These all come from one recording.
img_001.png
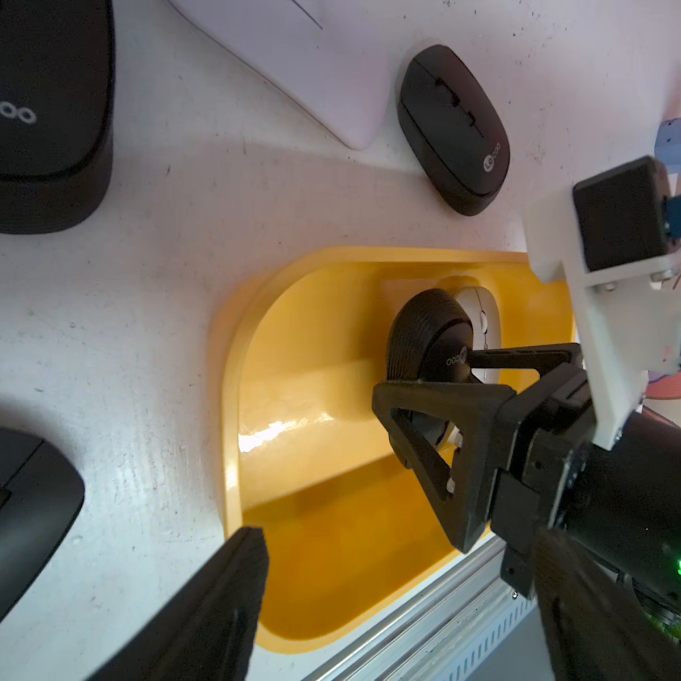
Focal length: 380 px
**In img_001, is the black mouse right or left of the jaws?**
Right

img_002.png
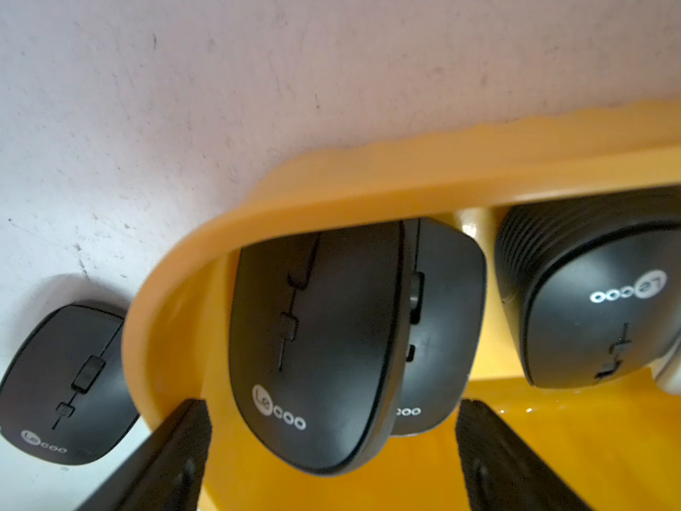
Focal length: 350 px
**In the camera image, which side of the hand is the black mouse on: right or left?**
Left

